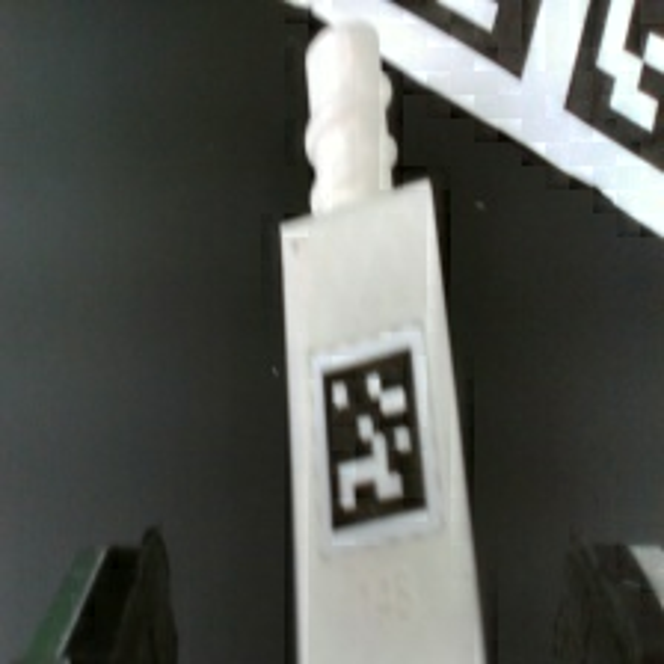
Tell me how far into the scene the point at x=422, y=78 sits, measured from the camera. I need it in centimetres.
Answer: around 15.0 cm
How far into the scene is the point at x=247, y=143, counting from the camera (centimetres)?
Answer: around 15.6 cm
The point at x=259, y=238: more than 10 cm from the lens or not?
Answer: yes
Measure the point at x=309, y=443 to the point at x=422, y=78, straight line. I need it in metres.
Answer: around 0.083 m
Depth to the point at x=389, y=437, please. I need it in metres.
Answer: around 0.099 m
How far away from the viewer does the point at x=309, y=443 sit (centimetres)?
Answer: around 10.1 cm
